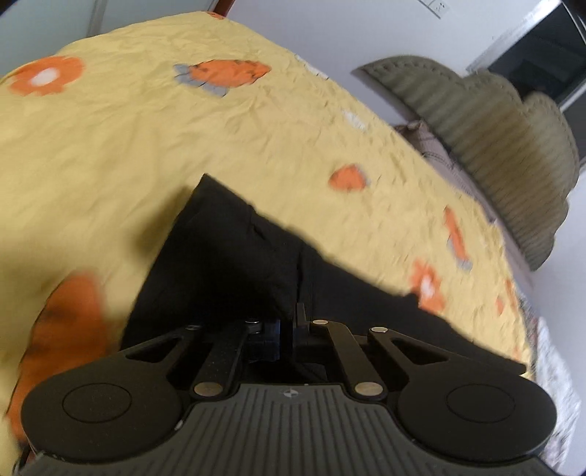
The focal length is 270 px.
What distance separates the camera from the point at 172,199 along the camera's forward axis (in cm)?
21.6

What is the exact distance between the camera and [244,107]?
0.334m

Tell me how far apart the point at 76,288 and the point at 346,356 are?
0.171 metres

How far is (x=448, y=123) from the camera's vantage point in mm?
1127

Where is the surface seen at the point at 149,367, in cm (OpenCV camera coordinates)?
(-4.0, 3.5, 6.5)

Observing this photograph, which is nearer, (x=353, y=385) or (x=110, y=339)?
(x=353, y=385)

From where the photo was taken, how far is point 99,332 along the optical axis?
13.8cm

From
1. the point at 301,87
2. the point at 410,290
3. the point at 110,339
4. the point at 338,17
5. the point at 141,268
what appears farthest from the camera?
the point at 338,17

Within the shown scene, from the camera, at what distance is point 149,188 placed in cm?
20.7

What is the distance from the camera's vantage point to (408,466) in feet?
0.114

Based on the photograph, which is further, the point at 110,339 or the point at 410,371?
the point at 110,339

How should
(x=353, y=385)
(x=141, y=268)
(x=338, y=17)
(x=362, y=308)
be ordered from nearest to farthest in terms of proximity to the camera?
1. (x=353, y=385)
2. (x=141, y=268)
3. (x=362, y=308)
4. (x=338, y=17)

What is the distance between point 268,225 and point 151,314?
0.128 metres

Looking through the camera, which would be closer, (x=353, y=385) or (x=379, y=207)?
(x=353, y=385)

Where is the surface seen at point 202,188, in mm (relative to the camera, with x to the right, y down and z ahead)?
(-74, -49, 220)

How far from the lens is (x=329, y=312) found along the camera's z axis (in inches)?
9.06

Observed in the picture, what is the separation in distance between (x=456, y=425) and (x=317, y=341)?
62 mm

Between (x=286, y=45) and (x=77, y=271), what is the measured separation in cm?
136.1

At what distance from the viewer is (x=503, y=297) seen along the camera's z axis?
619mm

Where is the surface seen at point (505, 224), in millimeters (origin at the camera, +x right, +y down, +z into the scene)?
(1490, -152, 1446)

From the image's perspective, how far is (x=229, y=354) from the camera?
0.077 m

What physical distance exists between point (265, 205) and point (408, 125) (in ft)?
3.898

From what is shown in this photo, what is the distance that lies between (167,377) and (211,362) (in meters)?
0.014
